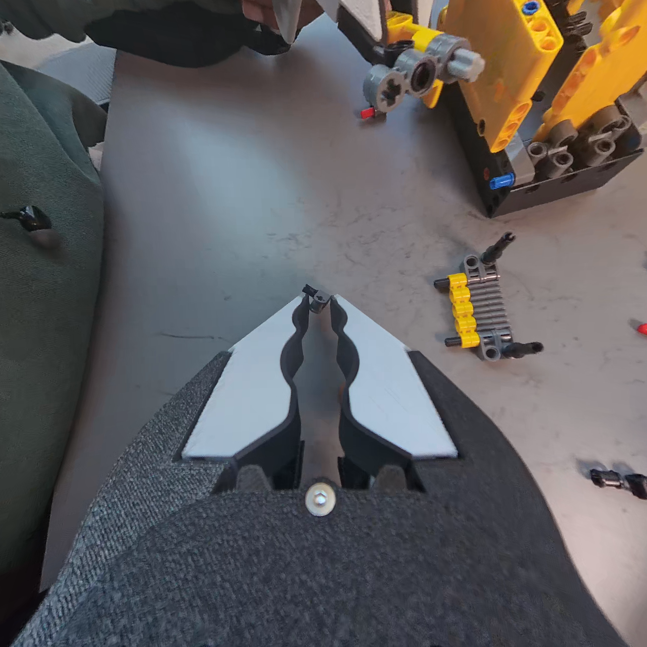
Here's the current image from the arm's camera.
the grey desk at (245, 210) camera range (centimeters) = 18.3
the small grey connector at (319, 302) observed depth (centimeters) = 15.4
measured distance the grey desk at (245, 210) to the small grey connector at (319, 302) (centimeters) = 8.7
